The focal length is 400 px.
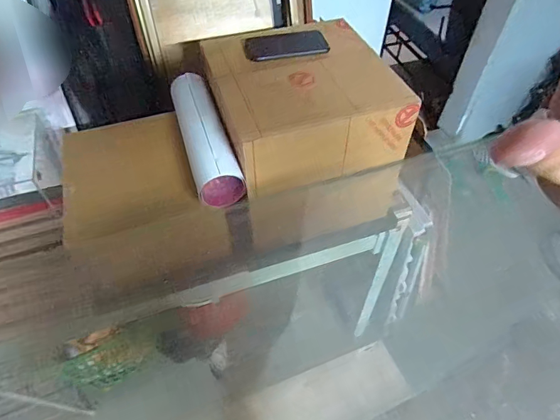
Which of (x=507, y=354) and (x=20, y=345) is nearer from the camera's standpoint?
(x=20, y=345)

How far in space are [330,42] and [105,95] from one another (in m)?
0.516

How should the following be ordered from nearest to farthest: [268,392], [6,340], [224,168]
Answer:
1. [224,168]
2. [6,340]
3. [268,392]

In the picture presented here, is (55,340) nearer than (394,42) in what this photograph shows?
Yes

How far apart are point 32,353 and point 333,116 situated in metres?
1.164

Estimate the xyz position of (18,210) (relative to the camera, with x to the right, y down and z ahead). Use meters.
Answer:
(-0.634, 0.002, 0.961)

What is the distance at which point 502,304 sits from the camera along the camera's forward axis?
51.96 inches

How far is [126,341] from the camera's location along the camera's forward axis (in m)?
1.295

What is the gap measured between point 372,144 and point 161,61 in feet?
1.949

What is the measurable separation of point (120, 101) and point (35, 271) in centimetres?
61.4

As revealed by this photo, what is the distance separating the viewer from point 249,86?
0.668 meters

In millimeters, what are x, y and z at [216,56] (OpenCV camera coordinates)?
(-117, -283, 732)

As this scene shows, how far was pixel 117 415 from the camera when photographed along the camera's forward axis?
4.258 feet

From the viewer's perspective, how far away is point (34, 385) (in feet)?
3.949

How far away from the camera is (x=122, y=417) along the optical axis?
4.254 feet

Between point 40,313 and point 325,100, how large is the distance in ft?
3.604

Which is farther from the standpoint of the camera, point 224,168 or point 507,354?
point 507,354

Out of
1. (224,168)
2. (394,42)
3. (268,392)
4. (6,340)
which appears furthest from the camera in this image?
(394,42)

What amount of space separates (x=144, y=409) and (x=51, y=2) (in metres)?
1.191

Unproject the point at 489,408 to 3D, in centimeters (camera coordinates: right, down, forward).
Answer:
(70.1, 66.5, 132.9)

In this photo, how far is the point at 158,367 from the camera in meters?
1.329

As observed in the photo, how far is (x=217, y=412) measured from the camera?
4.357 feet

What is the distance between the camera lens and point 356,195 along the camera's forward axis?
31.69 inches
